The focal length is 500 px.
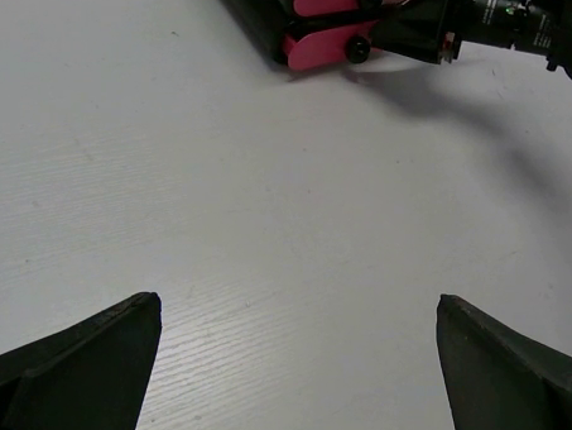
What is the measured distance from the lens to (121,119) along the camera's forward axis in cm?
48.5

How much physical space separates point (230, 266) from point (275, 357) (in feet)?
0.287

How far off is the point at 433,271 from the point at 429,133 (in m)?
0.190

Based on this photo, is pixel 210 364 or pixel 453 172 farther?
pixel 453 172

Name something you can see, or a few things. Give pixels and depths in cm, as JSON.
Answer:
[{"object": "small black knob", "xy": [357, 51], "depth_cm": 58.5}]

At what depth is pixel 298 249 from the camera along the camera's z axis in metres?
0.455

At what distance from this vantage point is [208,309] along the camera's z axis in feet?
1.319

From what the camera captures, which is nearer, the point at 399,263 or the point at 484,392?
the point at 484,392

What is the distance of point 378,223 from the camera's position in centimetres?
49.6

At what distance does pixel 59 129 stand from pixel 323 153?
0.252 meters

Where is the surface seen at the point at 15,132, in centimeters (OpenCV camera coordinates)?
(-23.4, -7.1, 44.7)

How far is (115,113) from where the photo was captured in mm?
487

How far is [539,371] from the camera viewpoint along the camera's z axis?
0.082 meters

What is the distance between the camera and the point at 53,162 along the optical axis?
441 millimetres

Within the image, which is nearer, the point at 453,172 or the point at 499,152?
the point at 453,172

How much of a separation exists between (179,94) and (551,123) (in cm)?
49.6

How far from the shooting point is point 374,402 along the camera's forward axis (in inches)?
15.45

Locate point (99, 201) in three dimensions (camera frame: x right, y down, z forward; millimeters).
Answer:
(-158, -11, 431)
